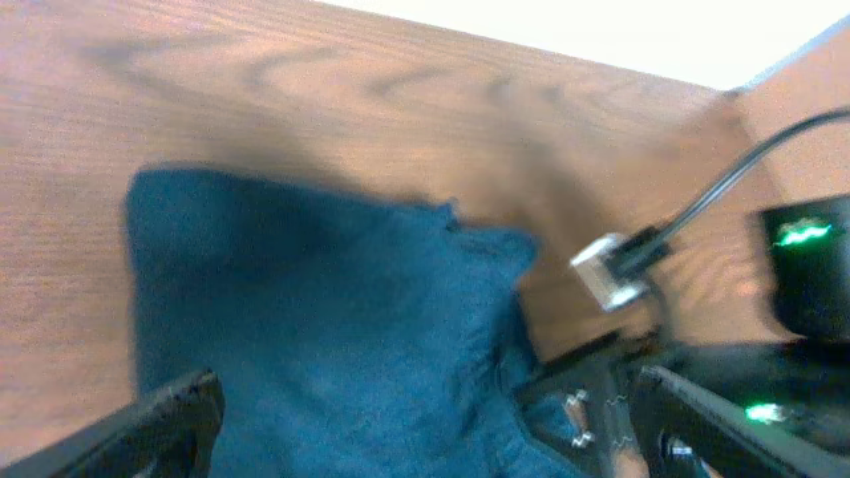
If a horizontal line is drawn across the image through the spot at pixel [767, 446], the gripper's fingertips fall above it.
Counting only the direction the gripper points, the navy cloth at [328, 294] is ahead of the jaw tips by 0.18 metres.
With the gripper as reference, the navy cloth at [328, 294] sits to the left.
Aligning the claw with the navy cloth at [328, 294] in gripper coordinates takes 0.07 metres to the left and 0.09 metres down.
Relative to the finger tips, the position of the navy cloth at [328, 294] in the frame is higher.
